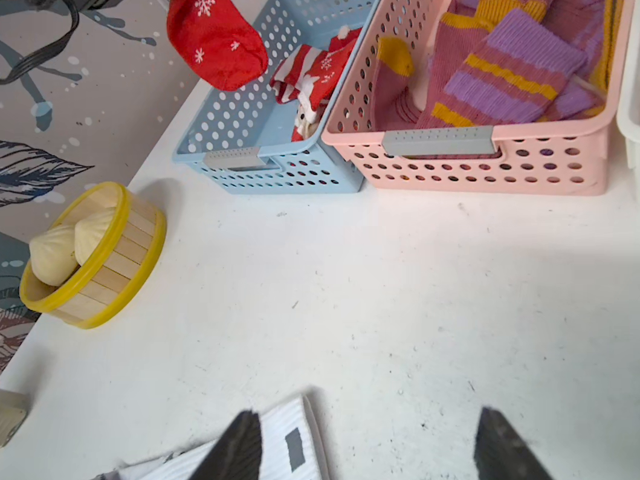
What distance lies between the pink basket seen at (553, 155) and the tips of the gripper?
22 cm
